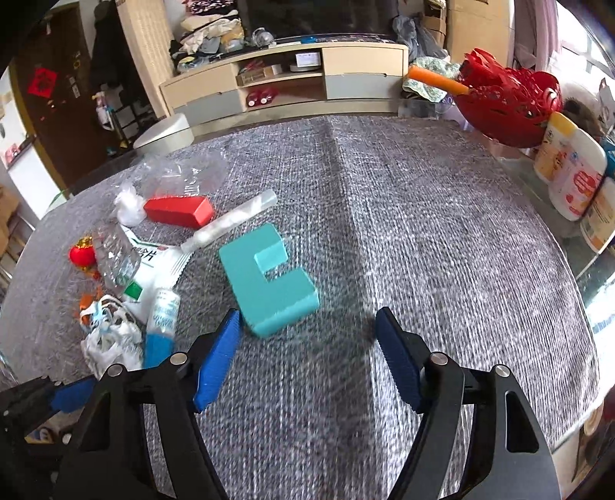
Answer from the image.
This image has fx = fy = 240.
the spot at pixel (291,380) range from camera (centimetres) = 10.8
grey cloth pixel = (423,231)
